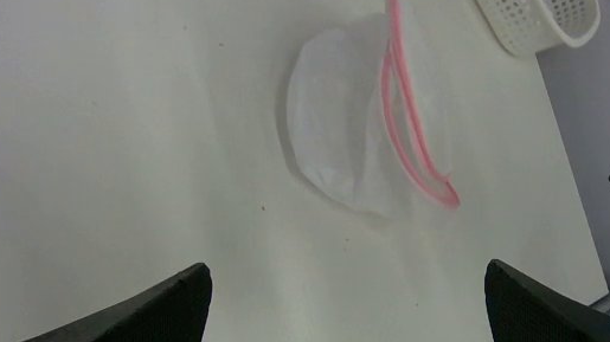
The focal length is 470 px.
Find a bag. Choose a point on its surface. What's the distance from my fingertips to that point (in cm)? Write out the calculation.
Where the fingertips would meet: at (343, 270), depth: about 14.9 cm
Bag: at (359, 113), depth: about 45.3 cm
Ahead = object depth - fingertip depth = 45.3 - 14.9 = 30.4 cm
Right of the fingertips: about 1.2 cm
Down from the fingertips: about -11.6 cm
Distance = sqrt(ahead^2 + right^2 + down^2) = sqrt(30.4^2 + 1.2^2 + (-11.6)^2) = 32.6 cm
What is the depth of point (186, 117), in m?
0.339
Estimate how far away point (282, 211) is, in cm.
37.3
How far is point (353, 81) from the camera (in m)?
0.458
